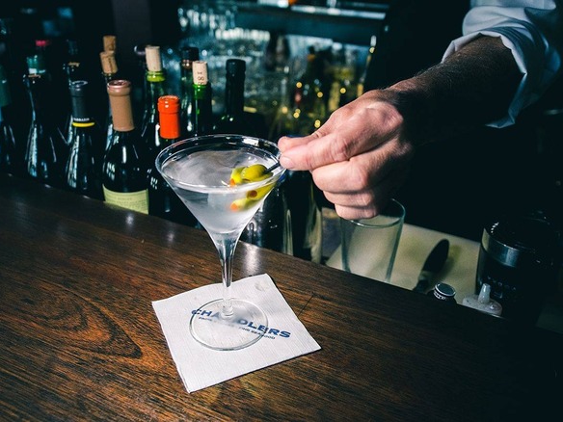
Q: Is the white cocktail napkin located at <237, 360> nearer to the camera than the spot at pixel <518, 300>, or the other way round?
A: white cocktail napkin located at <237, 360>
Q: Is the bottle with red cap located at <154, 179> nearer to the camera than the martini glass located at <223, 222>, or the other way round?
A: martini glass
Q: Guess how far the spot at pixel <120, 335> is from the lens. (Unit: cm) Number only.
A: 54.5
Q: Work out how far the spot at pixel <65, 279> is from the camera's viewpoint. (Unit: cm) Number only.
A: 61.5
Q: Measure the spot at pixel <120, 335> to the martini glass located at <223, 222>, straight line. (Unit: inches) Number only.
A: 5.5
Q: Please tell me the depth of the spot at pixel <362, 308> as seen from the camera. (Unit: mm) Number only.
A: 580
